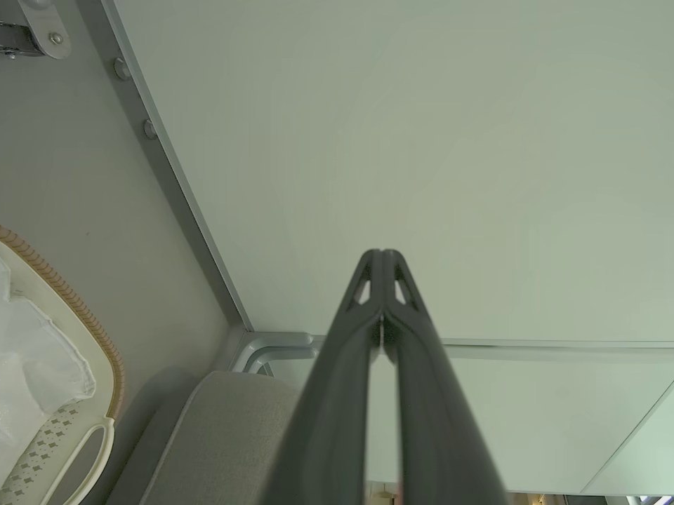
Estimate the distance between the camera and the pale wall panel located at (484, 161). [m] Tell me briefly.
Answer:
0.538 metres.
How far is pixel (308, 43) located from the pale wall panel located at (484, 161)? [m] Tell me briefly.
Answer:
Roughly 0.323 metres in a straight line.
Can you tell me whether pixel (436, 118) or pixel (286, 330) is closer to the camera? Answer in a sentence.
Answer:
Pixel (436, 118) is the nearer one.
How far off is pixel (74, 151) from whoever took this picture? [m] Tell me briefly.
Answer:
Around 0.538 metres.
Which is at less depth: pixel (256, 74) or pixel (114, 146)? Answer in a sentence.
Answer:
That's pixel (256, 74).
